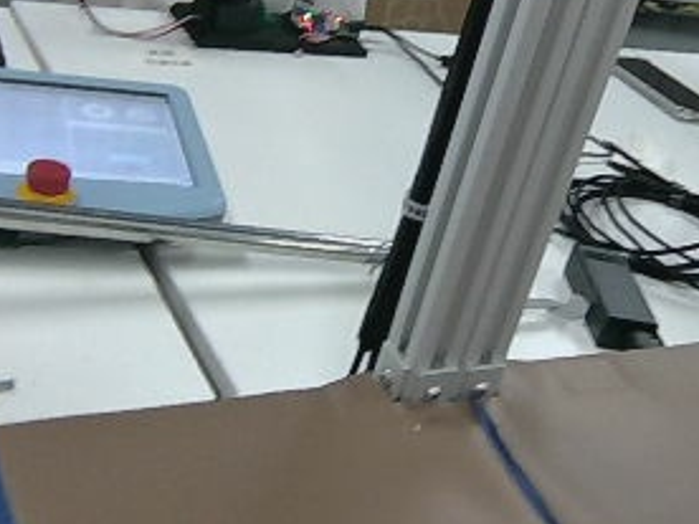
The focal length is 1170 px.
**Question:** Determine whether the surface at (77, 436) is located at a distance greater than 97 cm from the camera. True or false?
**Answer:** False.

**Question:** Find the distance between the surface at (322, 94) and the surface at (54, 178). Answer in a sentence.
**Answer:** The real-world distance between the surface at (322, 94) and the surface at (54, 178) is approximately 41.5 cm.

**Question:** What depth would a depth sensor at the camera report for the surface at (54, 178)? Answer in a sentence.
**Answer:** By my estimate, the surface at (54, 178) is 79.1 cm from the camera.

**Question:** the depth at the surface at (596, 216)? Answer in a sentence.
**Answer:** By my estimate, the surface at (596, 216) is 106.5 cm from the camera.

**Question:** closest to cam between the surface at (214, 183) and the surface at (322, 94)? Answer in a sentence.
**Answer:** Comparing how far the surface at (214, 183) and the surface at (322, 94) are from the camera, the nearer is the surface at (214, 183).

